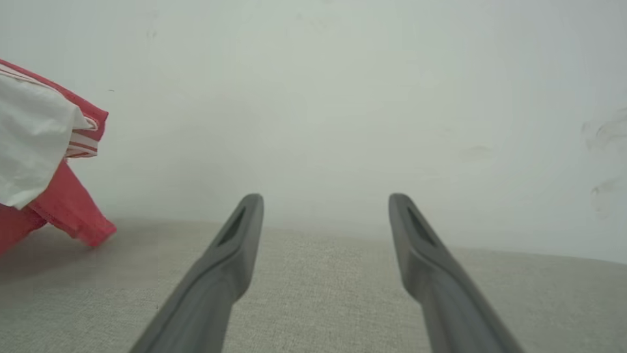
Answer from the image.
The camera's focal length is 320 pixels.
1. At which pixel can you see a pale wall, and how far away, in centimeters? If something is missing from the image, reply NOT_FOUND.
(364,84), 50.4 cm
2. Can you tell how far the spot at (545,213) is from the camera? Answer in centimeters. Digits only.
51.0
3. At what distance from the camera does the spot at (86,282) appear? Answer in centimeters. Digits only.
31.1
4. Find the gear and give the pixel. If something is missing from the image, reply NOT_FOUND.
NOT_FOUND
